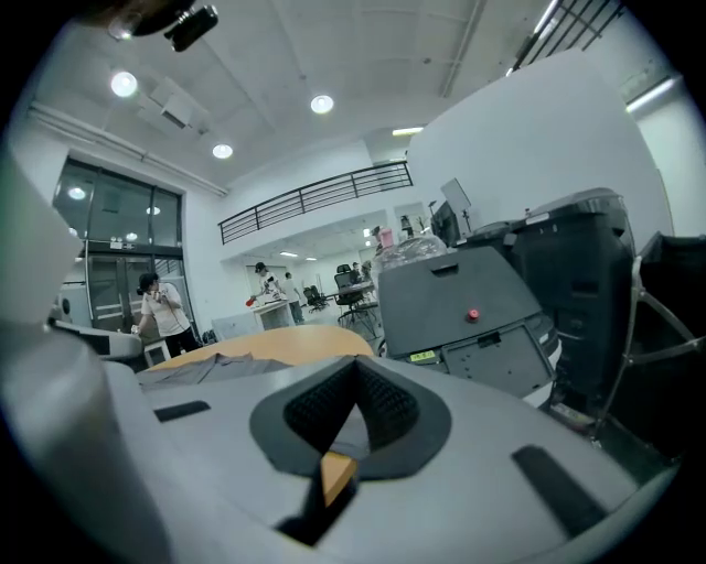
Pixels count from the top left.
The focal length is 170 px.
- the surface at [302, 138] depth value (feet): 13
- the surface at [245, 299] observed depth (feet): 17
- the surface at [204, 217] distance to camera (feet): 13
- viewer distance to the surface at [212, 322] (feet): 7
- depth at the surface at [446, 131] (feet): 6
- the surface at [286, 242] depth value (feet): 16
